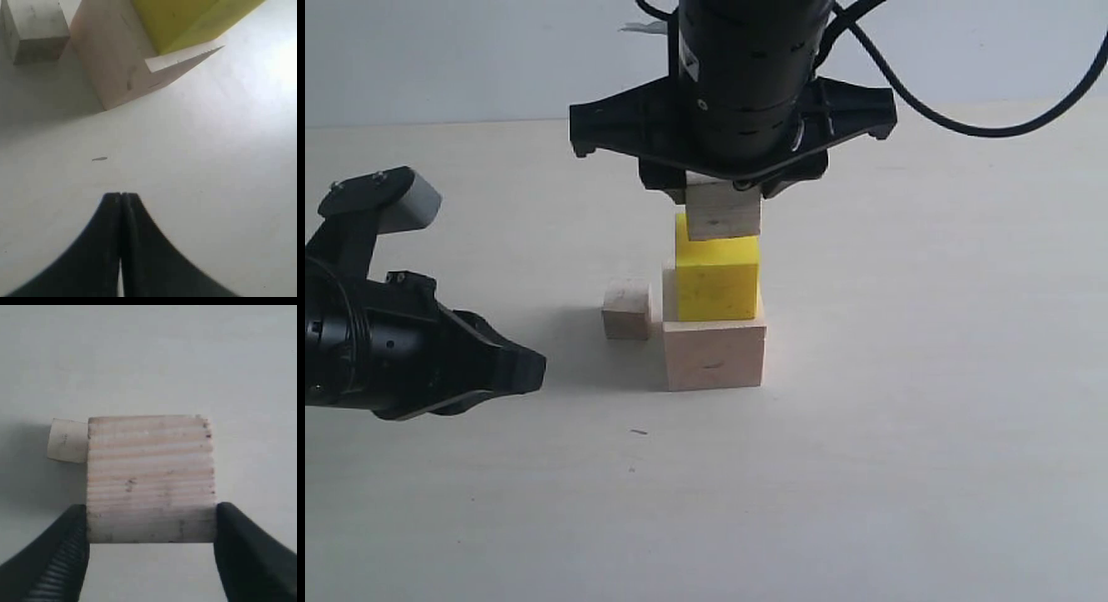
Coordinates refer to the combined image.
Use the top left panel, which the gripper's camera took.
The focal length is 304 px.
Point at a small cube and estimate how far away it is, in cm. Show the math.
Position in the image: (34, 30)
Edges: (4, 32), (68, 32)
Span in the image = 68 - 4 = 64 px
Real span ≈ 5.0 cm
Distance = focal length * real span / span in the image = 304 * 5.0 / 64 = 23.8 cm
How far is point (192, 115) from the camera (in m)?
0.309
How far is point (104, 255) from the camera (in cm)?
7.5
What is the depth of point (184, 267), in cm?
7.0
